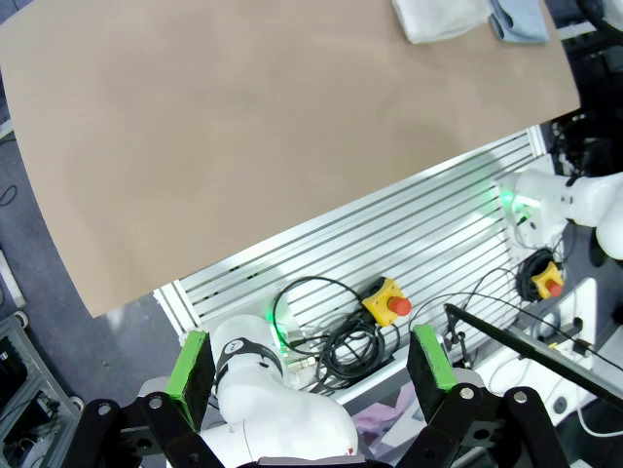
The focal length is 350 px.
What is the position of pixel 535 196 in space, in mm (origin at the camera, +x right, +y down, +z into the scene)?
(555, -110, 740)

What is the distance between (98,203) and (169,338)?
109.1 cm

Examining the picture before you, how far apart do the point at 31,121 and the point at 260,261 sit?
52.2 centimetres

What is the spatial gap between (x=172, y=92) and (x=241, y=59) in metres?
0.12

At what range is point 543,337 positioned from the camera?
34.06 inches

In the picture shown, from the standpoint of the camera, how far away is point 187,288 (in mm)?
694

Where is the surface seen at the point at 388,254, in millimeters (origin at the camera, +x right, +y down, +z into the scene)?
(176, 30, 773)

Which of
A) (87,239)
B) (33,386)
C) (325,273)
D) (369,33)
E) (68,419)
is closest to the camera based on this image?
(87,239)

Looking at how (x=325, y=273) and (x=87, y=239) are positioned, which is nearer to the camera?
(x=87, y=239)

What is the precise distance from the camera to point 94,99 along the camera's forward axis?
46.6cm

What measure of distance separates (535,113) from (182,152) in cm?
73.3

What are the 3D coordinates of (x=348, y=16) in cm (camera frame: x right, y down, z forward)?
(6.9, -39.2, 52.8)

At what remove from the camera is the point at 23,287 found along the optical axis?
1.24 meters

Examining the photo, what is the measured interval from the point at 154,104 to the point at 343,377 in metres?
0.68

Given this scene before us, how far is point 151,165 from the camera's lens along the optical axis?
19.97 inches

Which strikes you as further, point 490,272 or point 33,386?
point 33,386

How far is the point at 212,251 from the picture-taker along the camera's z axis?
552 millimetres

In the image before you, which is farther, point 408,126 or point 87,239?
point 408,126

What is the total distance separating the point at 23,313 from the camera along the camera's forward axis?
1221 millimetres

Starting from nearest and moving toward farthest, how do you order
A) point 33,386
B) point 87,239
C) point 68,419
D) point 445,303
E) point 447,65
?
point 87,239, point 447,65, point 445,303, point 33,386, point 68,419

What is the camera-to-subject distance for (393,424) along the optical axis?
0.80m

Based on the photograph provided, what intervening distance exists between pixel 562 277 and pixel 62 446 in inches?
80.66

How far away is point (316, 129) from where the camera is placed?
1.817ft
